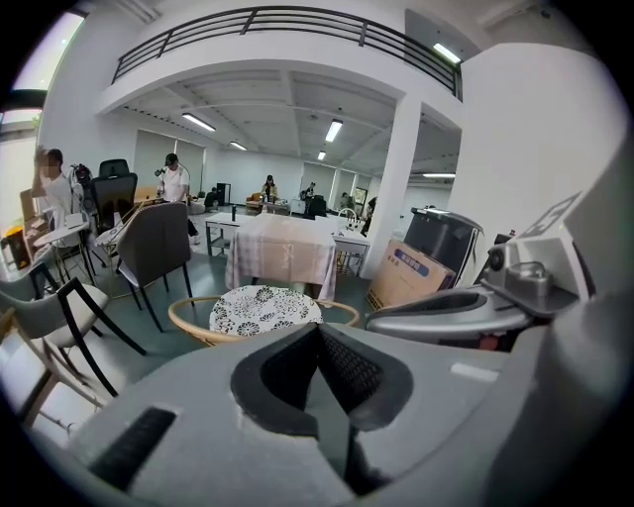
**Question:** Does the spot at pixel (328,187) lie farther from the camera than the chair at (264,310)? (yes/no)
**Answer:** Yes

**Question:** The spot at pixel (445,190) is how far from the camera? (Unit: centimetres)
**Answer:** 391 cm

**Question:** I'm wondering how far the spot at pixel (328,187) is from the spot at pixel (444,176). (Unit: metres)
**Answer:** 3.96 m

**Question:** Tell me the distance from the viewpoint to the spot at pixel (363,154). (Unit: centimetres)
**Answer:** 418 cm

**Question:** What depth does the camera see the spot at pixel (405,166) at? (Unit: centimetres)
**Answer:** 138 cm

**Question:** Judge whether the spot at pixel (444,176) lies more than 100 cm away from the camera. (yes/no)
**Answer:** Yes

